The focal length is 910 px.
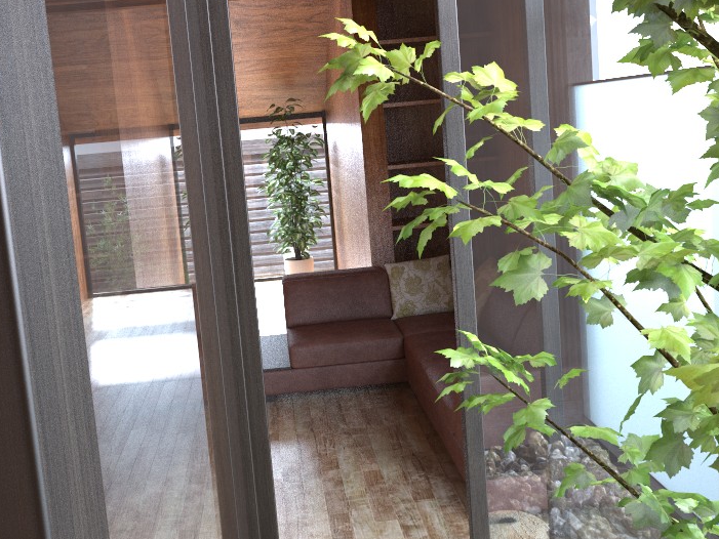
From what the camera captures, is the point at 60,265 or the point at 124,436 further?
the point at 124,436

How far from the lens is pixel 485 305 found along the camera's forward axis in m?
2.33

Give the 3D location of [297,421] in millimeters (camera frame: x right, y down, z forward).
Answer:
(-307, 756, 4536)

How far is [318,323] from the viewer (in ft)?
17.3

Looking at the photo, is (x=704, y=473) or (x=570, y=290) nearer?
(x=570, y=290)

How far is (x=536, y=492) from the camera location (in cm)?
243

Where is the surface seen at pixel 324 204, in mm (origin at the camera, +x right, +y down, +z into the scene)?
(-333, -619, 8604)

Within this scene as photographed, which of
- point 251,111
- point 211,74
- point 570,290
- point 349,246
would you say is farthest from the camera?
point 251,111

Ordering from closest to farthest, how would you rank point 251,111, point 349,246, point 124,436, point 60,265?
point 60,265, point 124,436, point 349,246, point 251,111

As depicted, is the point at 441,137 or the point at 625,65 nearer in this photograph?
the point at 625,65

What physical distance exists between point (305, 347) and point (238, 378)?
103 inches

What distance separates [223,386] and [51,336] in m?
1.64

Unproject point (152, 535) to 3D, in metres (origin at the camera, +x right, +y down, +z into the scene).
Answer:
(-0.18, 0.23, 0.77)

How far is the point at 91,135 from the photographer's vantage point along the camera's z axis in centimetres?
65

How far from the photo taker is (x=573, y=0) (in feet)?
7.33

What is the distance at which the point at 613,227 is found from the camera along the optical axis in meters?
1.80

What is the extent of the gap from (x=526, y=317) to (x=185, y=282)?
1294 millimetres

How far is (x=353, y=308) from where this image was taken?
17.3ft

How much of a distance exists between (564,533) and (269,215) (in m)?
6.39

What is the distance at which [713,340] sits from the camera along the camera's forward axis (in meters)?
1.35

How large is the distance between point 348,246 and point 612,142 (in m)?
5.04

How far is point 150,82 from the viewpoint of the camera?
104 centimetres

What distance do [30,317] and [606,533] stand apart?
8.16 ft
